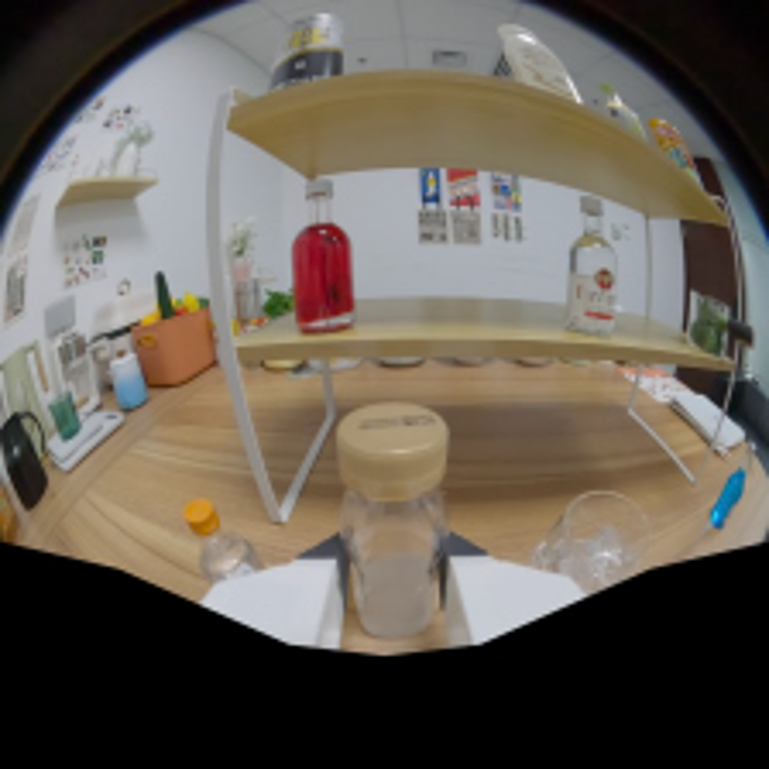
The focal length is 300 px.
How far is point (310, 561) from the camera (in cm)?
9.2
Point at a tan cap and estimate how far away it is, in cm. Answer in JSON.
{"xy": [386, 451], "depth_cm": 8.1}
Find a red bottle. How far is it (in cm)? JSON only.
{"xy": [324, 300], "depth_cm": 17.1}
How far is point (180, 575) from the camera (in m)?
0.161
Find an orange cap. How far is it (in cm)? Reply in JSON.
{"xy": [200, 516], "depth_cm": 11.6}
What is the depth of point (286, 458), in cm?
32.4
